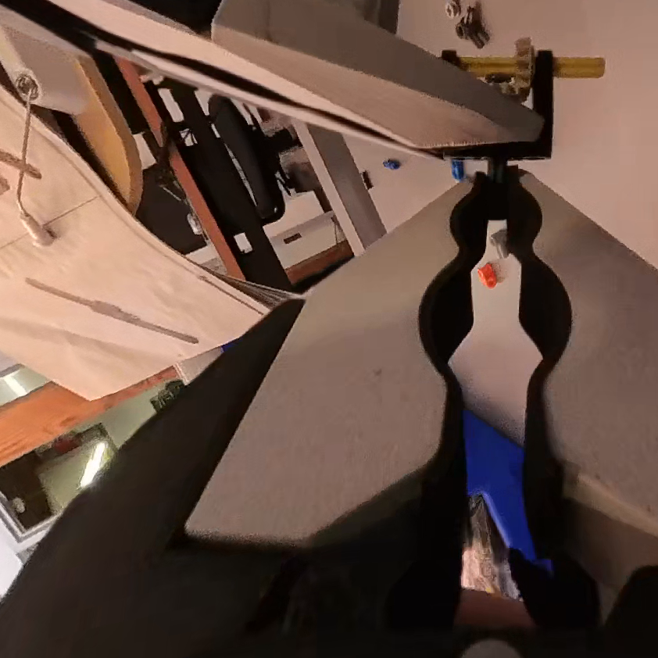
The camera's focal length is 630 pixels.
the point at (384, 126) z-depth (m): 0.12
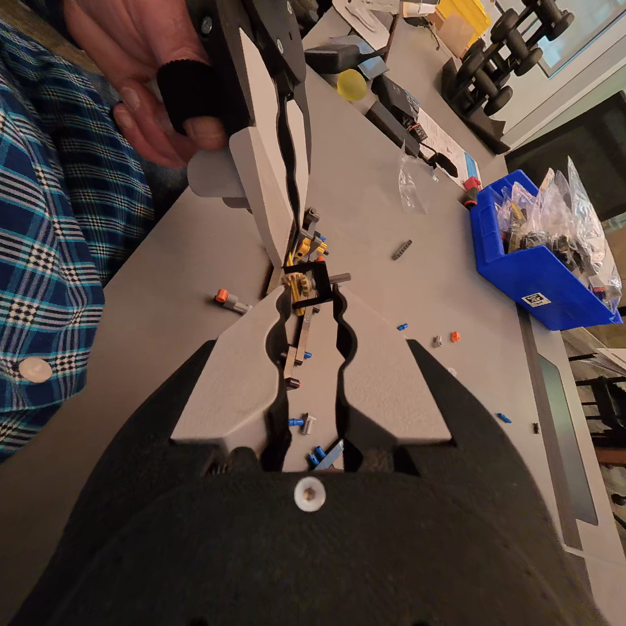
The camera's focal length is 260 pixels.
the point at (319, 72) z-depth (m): 0.45
